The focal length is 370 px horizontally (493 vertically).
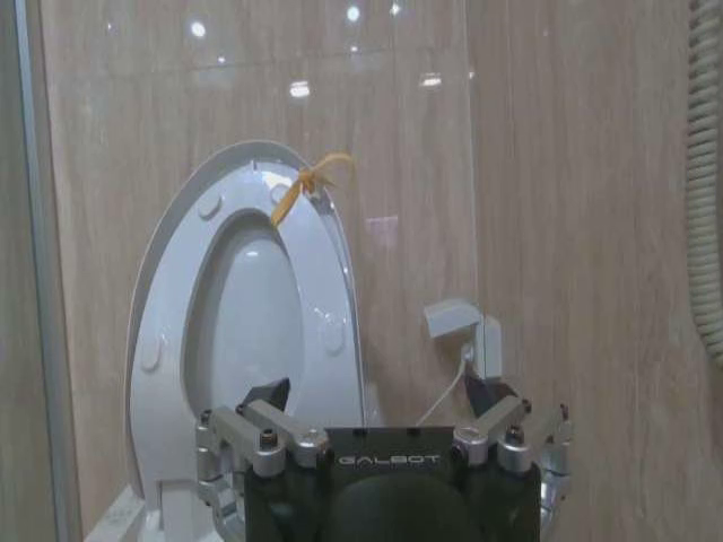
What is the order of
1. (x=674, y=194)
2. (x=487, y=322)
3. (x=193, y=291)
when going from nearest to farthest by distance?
(x=674, y=194) → (x=193, y=291) → (x=487, y=322)

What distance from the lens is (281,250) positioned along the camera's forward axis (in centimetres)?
67.7

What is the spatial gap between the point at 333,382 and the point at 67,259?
843mm

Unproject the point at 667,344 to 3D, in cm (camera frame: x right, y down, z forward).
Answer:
(30.6, 5.4, 36.6)

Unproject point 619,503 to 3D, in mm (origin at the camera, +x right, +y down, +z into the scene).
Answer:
(313, 211, 444)

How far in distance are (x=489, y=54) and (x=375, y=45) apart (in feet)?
0.967

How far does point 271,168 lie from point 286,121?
11.93 inches

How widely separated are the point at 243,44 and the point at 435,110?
0.509 meters

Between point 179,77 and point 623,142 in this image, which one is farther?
point 179,77

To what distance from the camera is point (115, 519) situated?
63.6cm

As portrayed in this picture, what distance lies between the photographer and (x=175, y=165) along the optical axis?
94.8cm

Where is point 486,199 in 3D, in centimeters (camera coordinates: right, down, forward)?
(29.0, -13.5, 87.3)

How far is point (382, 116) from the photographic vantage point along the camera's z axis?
954 mm

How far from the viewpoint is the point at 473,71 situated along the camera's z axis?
0.904m

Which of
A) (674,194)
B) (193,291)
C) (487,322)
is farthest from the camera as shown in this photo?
(487,322)

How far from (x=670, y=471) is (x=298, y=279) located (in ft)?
1.674

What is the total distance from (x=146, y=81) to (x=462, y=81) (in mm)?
815

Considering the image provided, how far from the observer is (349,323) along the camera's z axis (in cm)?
59.2

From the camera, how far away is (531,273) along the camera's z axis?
0.655m

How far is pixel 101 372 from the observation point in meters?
0.962

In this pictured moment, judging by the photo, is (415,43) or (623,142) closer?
(623,142)

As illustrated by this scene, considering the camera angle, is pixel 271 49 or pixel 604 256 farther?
pixel 271 49

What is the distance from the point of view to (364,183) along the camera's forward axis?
96.4cm
